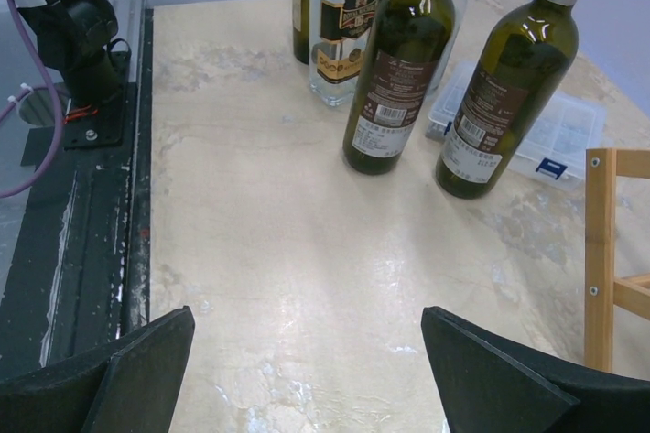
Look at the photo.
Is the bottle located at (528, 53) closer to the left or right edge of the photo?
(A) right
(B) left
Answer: (A)
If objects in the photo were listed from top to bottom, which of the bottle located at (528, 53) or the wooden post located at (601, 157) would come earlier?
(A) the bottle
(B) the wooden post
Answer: (A)
